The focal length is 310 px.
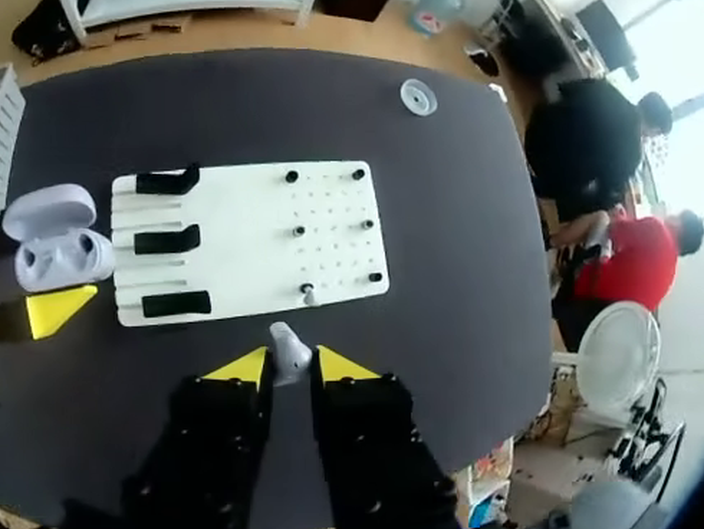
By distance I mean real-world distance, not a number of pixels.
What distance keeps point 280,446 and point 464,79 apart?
655 millimetres

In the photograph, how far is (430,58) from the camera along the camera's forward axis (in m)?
1.502

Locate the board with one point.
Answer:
(249, 242)

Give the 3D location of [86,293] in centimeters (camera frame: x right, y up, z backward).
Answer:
(-11.9, -1.7, -9.9)

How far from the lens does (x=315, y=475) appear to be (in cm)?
30.6

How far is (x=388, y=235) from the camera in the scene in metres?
0.367

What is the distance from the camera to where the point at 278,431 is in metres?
0.295

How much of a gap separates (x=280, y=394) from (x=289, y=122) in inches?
12.27

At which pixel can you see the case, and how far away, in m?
[62, 259], 0.083 m

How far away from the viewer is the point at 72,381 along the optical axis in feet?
0.672

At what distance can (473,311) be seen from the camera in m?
0.415

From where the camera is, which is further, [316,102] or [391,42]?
[391,42]

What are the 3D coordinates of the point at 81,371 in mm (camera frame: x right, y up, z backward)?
(-278, -125, -212)

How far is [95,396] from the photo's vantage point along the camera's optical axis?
21.6 cm

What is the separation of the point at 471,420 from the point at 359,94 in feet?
1.679

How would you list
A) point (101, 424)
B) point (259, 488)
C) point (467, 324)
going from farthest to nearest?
point (467, 324)
point (259, 488)
point (101, 424)

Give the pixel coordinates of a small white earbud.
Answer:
(286, 348)

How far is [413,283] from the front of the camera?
1.231 ft

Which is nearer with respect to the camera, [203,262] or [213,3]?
[203,262]

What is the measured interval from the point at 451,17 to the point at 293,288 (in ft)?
6.315
